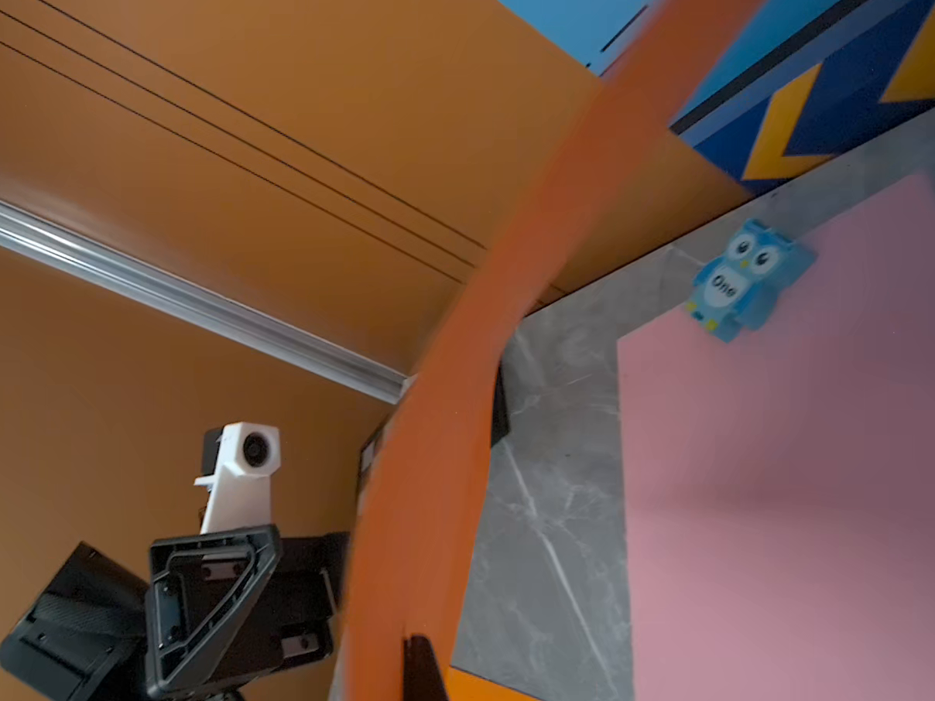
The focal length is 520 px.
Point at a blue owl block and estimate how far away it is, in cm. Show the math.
Position in the image: (740, 284)
Edges: (717, 258), (775, 303)
Apparent size = √((775 − 717)² + (303 − 258)²) = 73 px
True size ≈ 4.6 cm
Distance = focal length × true size / apparent size = 520 × 4.6 / 73 = 32.8 cm
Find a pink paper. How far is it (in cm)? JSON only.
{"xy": [895, 667], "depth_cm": 22.3}
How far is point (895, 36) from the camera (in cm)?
28.6
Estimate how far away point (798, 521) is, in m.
0.28
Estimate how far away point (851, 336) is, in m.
0.28
